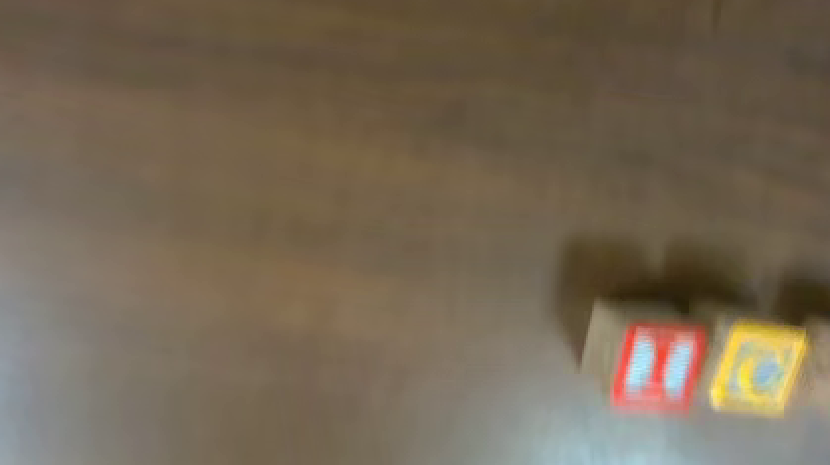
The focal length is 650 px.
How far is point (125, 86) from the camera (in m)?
0.211
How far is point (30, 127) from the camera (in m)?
0.212
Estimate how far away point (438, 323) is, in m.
0.247
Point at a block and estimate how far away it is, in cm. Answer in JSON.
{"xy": [644, 345], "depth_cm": 22.5}
